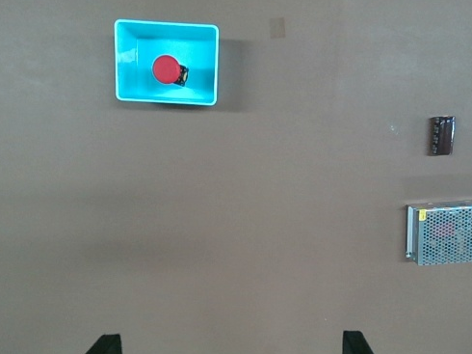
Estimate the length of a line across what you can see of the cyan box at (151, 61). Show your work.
Real span ≈ 15.3 cm
Opposite edges: (114, 59), (217, 66)
Apparent span = √((217 − 114)² + (66 − 59)²) = 103 px
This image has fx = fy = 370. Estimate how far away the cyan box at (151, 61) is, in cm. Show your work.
Depth = focal length × real span ÷ apparent span = 370 × 15.3 ÷ 103 = 55.0 cm
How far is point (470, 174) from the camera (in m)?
0.631
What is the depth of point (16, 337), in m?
0.688
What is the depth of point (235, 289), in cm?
67.2
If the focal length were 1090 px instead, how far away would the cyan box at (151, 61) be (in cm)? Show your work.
Depth = focal length × real span ÷ apparent span = 1090 × 15.3 ÷ 103 = 161.9 cm
